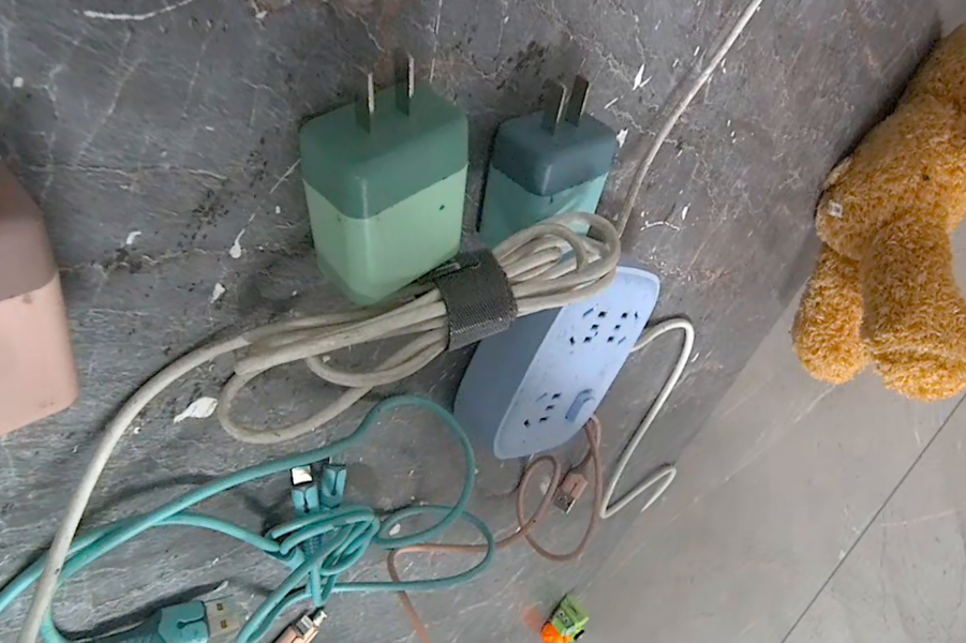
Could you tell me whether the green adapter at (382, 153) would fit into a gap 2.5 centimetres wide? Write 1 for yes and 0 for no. 0
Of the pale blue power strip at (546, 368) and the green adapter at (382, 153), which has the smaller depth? green adapter
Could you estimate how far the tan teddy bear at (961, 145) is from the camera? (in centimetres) 53.0
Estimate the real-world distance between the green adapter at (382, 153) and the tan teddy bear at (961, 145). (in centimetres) 51.9
